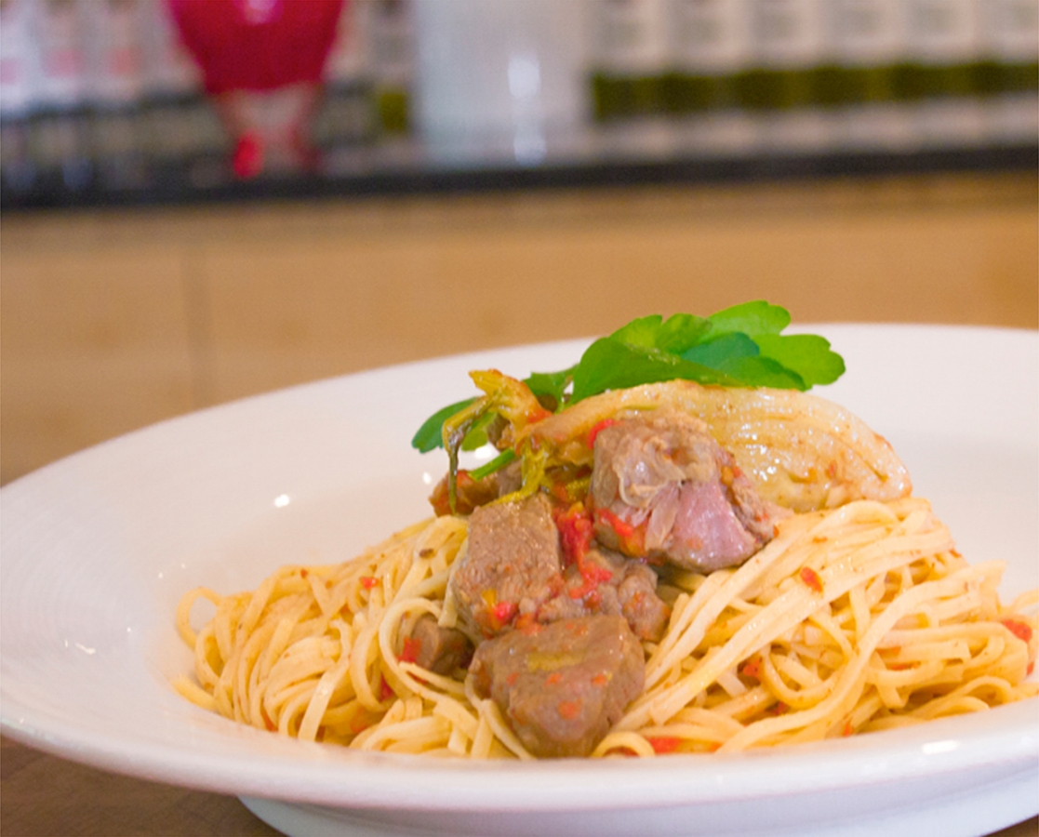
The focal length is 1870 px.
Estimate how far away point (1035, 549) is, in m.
0.416
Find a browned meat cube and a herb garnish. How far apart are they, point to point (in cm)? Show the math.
Browned meat cube: at (674, 493), depth ≈ 33.2 cm
Herb garnish: at (676, 356), depth ≈ 34.9 cm
Gap across the image ≈ 2.5 cm
Depth gap = 34.9 - 33.2 = 1.7 cm
Distance = √(gap across the image² + depth gap²) = √(2.5² + 1.7²) = 3.0 cm
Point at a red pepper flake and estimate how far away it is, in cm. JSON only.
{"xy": [575, 532], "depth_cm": 34.0}
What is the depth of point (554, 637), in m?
0.319
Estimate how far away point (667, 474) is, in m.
0.329
